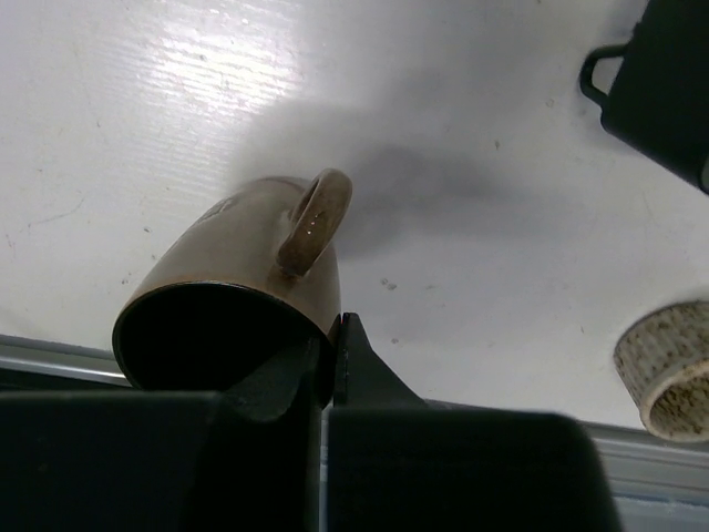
**When you look at this photo, can you tell me which of the two, point x=47, y=103 or the dark brownish mug near x=239, y=272, is positioned farther away from the camera that took it?
[A] the dark brownish mug near x=239, y=272
[B] point x=47, y=103**
B

**What depth does the camera see point x=546, y=314 at?
[A] 7 centimetres
[B] 16 centimetres
[C] 11 centimetres
[D] 23 centimetres**
D

**Which one is more distant from the lens: point x=623, y=405 or point x=538, y=259?
[A] point x=623, y=405
[B] point x=538, y=259**
A

**So is point x=427, y=267 further from the camera than 10 centimetres, would you say?
[A] Yes
[B] No**
A

